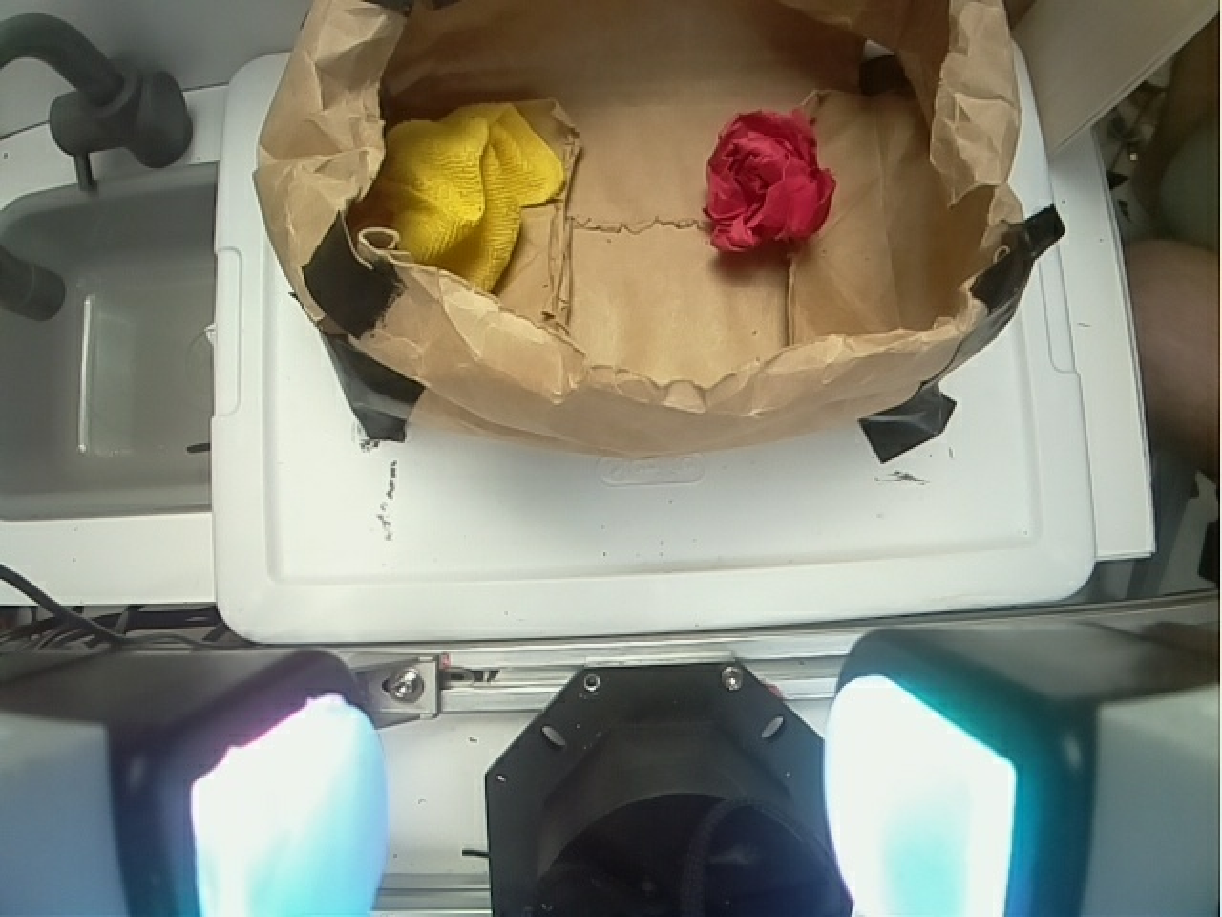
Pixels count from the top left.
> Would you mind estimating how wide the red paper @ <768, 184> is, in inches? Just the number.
1.9
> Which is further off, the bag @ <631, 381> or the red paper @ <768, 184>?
red paper
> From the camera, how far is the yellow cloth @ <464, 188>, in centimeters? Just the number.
25.5
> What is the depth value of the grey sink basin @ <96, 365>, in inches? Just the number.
12.8
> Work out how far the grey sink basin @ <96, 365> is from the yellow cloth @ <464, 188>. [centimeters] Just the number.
23.4
